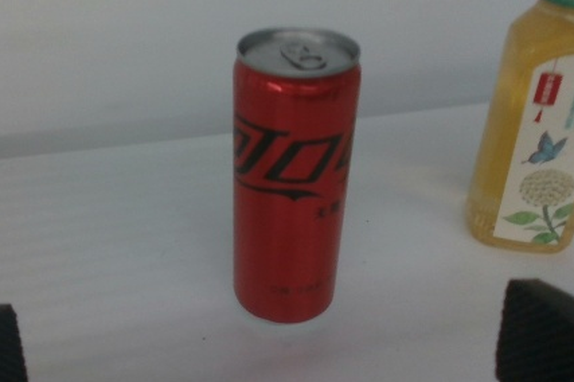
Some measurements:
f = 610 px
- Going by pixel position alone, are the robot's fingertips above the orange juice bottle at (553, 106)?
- No
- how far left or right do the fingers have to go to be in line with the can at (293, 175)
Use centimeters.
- Right 2.3 centimeters
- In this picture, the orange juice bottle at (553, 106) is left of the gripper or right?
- Right
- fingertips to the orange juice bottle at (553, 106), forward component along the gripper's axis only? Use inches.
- 8.3 inches
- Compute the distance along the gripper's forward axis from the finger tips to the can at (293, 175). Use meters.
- 0.153 meters
